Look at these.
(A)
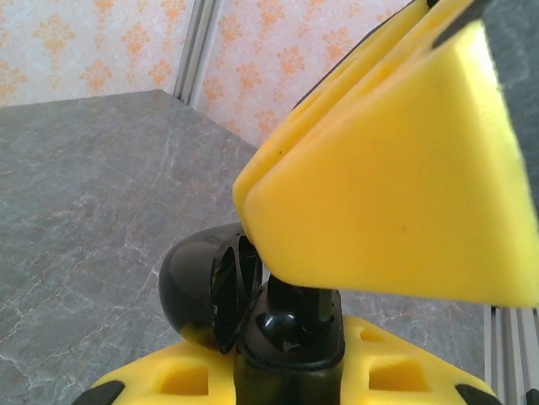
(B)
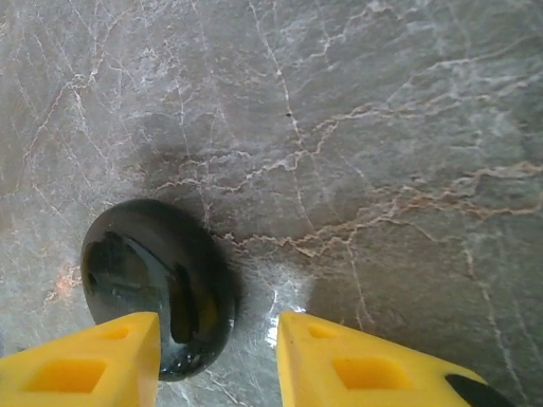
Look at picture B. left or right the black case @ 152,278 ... Left.
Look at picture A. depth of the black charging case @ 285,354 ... 2.5 in.
